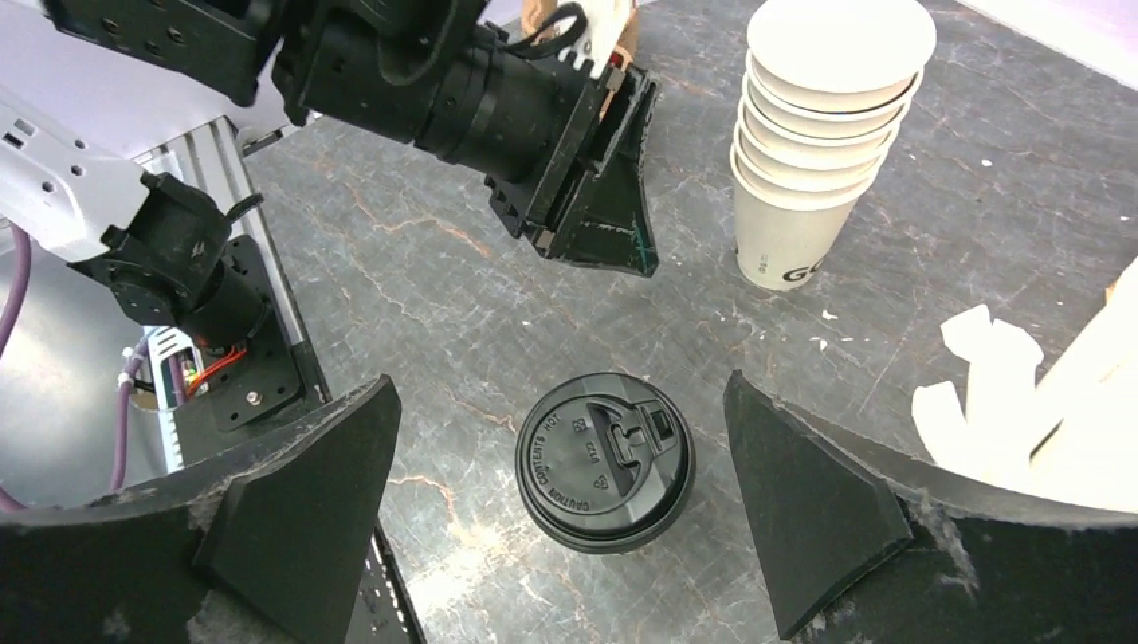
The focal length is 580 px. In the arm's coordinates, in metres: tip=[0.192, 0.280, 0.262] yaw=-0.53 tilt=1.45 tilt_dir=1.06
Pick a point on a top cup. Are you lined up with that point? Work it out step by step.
Top cup: at (839, 50)
Going straight down, the gripper lands at: (606, 518)
Offset right in the picture ≈ 0.129 m
Offset up in the picture ≈ 0.197 m
Picture right, in the arm's axes = (cos(yaw), sin(yaw)) = (cos(-0.53), sin(-0.53)) = (0.863, -0.506)
Picture up, in the arm's axes = (-sin(yaw), cos(yaw)) = (0.506, 0.863)
Move = offset right * picture right + offset up * picture up = 0.129 * (0.863, -0.506) + 0.197 * (0.506, 0.863) = (0.211, 0.105) m
New position = tip + move = (0.192, 0.280) + (0.211, 0.105) = (0.403, 0.385) m
Length of the move = sqrt(0.211^2 + 0.105^2) = 0.236 m
Lined up (within 0.02 m)? 0.236 >= 0.02, so no
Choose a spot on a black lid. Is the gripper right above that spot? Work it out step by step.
Black lid: at (605, 448)
Going straight down, the gripper lands at: (606, 518)
Offset right in the picture ≈ 0.001 m
Offset up in the picture ≈ 0.033 m
Picture right, in the arm's axes = (cos(yaw), sin(yaw)) = (cos(-0.53), sin(-0.53)) = (0.863, -0.506)
Picture up, in the arm's axes = (-sin(yaw), cos(yaw)) = (0.506, 0.863)
Move = offset right * picture right + offset up * picture up = 0.001 * (0.863, -0.506) + 0.033 * (0.506, 0.863) = (0.018, 0.028) m
New position = tip + move = (0.192, 0.280) + (0.018, 0.028) = (0.210, 0.308) m
Length of the move = sqrt(0.018^2 + 0.028^2) = 0.033 m
Lined up (within 0.02 m)? 0.033 >= 0.02, so no
